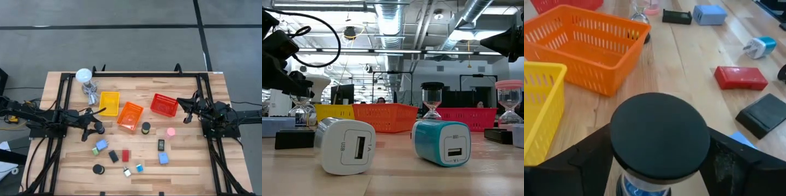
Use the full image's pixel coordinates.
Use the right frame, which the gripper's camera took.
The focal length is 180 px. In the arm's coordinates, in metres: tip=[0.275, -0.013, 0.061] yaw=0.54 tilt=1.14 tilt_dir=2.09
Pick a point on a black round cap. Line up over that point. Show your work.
Black round cap: at (659, 130)
Where the gripper would land: (654, 130)
Gap right in the picture: about -0.002 m
Gap up in the picture: about -0.020 m
Picture right, in the arm's axes = (cos(yaw), sin(yaw)) = (cos(0.54), sin(0.54)) = (0.858, 0.514)
Picture up, in the arm's axes = (-sin(yaw), cos(yaw)) = (-0.514, 0.858)
Move = gap right * picture right + gap up * picture up = -0.002 * (0.858, 0.514) + (-0.020) * (-0.514, 0.858) = (0.009, -0.018) m
New position = tip + move = (0.275, -0.013) + (0.009, -0.018) = (0.284, -0.031) m
Length of the move = sqrt(0.009^2 + (-0.018)^2) = 0.02012 m
Lined up before moving (within 0.02 m)? 0.02012 >= 0.02, so no
